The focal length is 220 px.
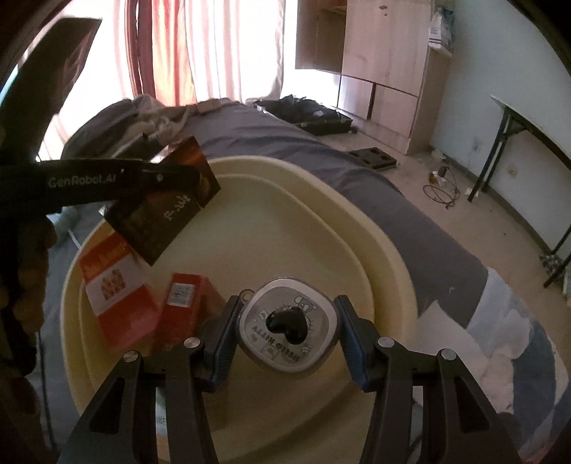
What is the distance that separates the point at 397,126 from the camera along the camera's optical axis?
1267 millimetres

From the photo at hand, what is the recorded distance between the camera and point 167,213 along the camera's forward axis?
0.134 metres

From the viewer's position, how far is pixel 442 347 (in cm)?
12.6

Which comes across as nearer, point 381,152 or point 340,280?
point 340,280

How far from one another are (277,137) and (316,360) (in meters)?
0.305

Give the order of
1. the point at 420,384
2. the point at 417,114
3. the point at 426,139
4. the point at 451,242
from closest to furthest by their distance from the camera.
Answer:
1. the point at 420,384
2. the point at 451,242
3. the point at 417,114
4. the point at 426,139

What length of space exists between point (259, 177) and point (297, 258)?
79 mm

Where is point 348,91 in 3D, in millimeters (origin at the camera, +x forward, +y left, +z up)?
(1406, -457, 1208)

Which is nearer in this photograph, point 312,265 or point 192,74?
point 312,265

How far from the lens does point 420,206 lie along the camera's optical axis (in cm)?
96.4

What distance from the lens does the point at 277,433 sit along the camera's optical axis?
0.096 m

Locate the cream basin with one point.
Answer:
(378, 243)

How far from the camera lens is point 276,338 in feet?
0.282

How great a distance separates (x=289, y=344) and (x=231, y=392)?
0.072m

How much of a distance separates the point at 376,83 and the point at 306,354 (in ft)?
5.656

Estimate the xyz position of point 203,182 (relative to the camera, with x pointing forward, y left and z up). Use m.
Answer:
(0.151, 0.065, 0.046)

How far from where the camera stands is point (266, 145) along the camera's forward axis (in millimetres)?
291

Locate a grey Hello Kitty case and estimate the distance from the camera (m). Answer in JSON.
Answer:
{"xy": [288, 330], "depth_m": 0.086}

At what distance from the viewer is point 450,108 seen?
1.107m
